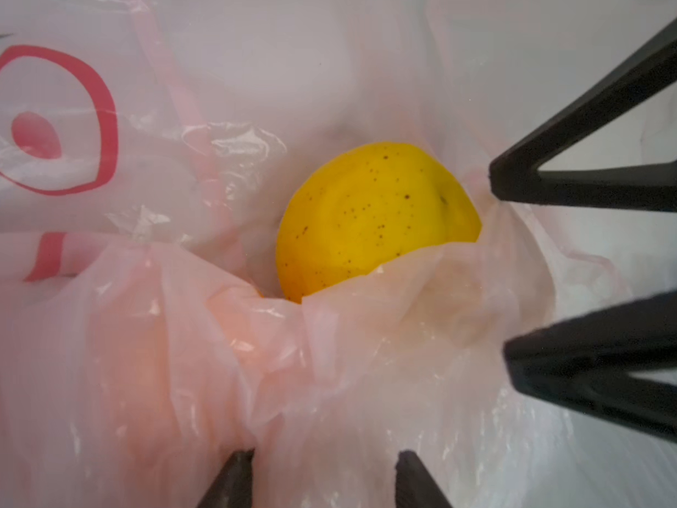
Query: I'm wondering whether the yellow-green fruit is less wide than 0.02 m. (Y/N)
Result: N
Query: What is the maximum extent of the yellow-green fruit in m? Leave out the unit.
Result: 0.064
